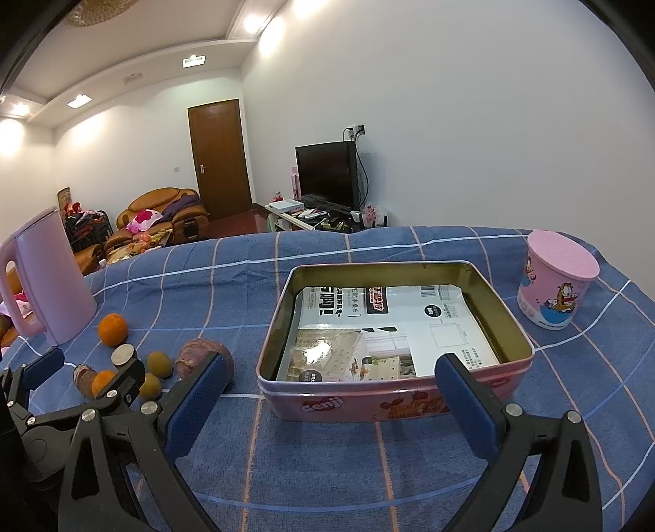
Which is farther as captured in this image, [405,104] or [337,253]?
[405,104]

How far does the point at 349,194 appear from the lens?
1.496 m

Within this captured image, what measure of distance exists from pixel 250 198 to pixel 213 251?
425.3cm

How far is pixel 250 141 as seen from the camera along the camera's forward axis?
11.424ft

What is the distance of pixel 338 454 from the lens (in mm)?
138

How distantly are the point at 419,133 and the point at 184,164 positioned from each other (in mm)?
3731

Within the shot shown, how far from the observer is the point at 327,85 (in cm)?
148.5

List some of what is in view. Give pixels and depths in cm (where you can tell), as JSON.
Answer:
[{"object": "tin", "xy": [283, 327], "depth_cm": 22.5}, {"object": "pink cup", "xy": [553, 287]}, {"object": "printed packet", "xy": [393, 327], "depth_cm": 24.0}]

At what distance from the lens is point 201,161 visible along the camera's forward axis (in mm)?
3376

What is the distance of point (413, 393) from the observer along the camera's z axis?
0.453 feet

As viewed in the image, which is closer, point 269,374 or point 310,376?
point 269,374

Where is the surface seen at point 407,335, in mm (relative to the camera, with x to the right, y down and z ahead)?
(74, 51, 229)

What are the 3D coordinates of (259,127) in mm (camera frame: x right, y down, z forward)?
(-980, -2167, 2937)

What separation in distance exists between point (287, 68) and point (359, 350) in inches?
110.74

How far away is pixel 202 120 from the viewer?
3.081 metres

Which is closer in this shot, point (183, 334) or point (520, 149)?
point (183, 334)

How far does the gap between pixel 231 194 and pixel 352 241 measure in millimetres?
4226

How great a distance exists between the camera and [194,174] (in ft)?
11.154
